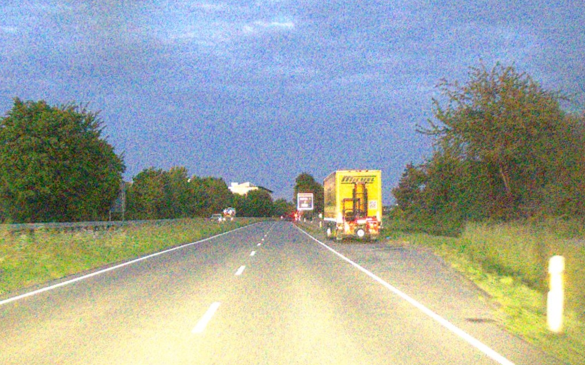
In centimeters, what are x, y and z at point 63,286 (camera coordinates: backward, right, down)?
(-1985, -485, 210)

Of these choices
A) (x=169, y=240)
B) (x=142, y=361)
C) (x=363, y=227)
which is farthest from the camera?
(x=363, y=227)

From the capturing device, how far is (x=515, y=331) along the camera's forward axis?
41.7 feet

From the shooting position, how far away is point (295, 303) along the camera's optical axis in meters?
16.6

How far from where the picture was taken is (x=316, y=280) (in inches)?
890

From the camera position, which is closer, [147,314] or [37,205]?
[147,314]

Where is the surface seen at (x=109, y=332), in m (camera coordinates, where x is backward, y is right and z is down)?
(-12.14, -2.37, 1.87)

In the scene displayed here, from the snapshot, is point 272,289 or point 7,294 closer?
point 7,294

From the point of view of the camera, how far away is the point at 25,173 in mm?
76998

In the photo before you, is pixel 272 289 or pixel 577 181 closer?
pixel 272 289

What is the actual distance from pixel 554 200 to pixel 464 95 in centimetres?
1075

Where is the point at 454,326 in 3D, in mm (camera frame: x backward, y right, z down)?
(-12999, 2270, 1928)

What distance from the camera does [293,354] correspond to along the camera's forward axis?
34.2 ft

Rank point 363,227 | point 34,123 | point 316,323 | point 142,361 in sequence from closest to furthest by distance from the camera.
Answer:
point 142,361, point 316,323, point 363,227, point 34,123

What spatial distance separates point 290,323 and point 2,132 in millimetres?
69937

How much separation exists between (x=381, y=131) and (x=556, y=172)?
987 centimetres

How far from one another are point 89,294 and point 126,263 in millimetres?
11123

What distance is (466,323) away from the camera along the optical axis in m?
13.4

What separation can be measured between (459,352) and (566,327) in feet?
8.70

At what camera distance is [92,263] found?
2642cm

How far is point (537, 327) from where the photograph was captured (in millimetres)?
12475

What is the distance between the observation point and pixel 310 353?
1058cm

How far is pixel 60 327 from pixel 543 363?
256 inches
